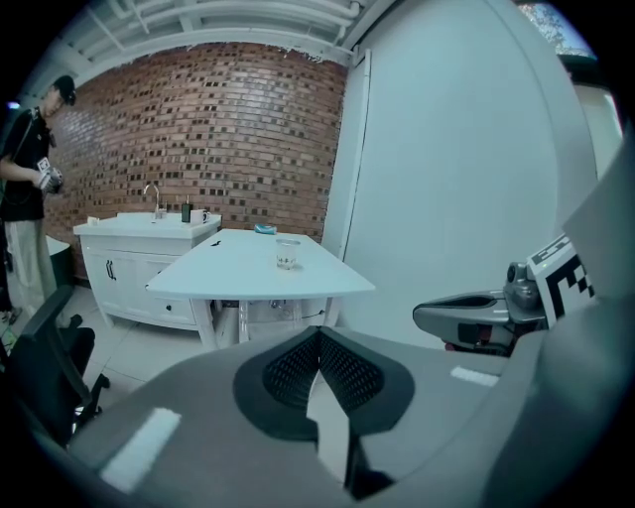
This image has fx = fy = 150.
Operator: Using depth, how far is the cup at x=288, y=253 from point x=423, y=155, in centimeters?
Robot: 62.3 centimeters
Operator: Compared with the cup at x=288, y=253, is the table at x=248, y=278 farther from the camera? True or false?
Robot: false
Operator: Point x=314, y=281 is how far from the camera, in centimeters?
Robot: 39.7 centimeters
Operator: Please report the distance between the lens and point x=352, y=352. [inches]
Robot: 2.8 inches
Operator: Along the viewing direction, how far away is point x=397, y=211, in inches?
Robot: 23.1 inches
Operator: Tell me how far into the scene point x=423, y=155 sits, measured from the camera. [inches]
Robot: 17.7 inches
